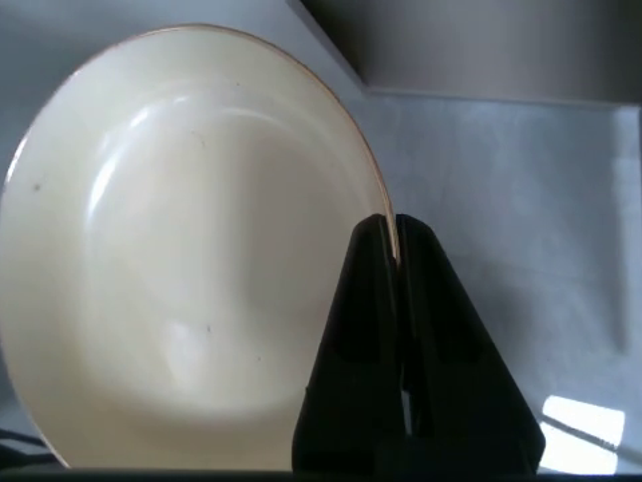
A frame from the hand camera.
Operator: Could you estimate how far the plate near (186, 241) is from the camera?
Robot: From the lens, the plate near (186, 241) is about 16.2 cm away.
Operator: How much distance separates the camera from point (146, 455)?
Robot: Looking through the camera, point (146, 455) is about 14.5 cm away.
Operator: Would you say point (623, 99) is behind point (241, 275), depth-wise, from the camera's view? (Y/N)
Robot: Y
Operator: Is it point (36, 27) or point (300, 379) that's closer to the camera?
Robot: Between point (36, 27) and point (300, 379), the one more in the foreground is point (300, 379).
